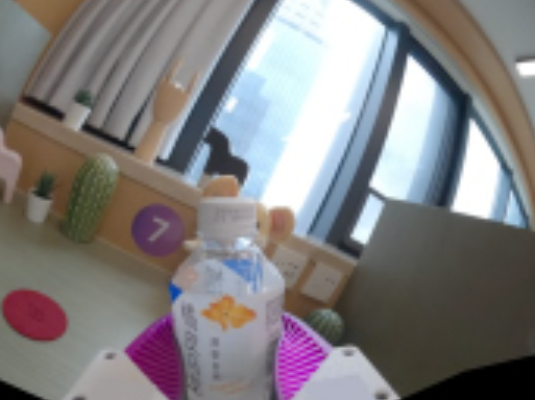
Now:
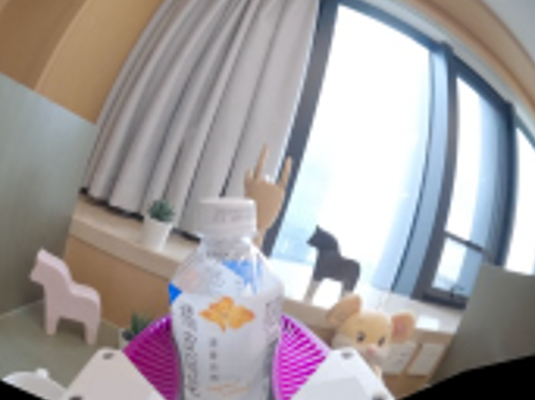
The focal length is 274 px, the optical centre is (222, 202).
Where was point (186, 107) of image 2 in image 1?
[128, 31]
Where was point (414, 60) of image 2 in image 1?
[364, 32]
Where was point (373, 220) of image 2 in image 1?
[293, 161]
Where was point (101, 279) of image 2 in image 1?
[27, 151]
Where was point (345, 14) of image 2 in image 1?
out of view
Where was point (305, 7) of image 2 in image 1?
out of view
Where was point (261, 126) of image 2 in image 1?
[190, 53]
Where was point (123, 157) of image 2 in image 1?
[68, 68]
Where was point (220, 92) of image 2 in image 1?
[160, 21]
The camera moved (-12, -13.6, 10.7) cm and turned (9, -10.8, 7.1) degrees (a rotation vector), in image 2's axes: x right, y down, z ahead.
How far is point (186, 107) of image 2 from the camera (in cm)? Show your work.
Same point in image 1: (128, 31)
Lens distortion: too large to triangulate
Estimated depth ≈ 80.0 cm
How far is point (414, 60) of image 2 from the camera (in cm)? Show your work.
Same point in image 1: (364, 32)
Lens distortion: too large to triangulate
Estimated depth ≈ 108.8 cm
